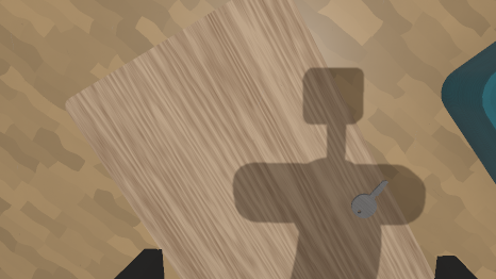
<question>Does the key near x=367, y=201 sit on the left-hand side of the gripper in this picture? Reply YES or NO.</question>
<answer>NO</answer>
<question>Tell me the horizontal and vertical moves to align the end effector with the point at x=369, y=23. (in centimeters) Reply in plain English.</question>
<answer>Needs 6.6cm to the right and 12.3cm up to point at the point at x=369, y=23.</answer>
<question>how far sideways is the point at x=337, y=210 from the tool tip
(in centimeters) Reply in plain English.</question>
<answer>It comes to 4.1cm to the right.</answer>
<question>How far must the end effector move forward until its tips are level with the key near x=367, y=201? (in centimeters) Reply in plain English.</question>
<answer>Something like 19.8cm.</answer>
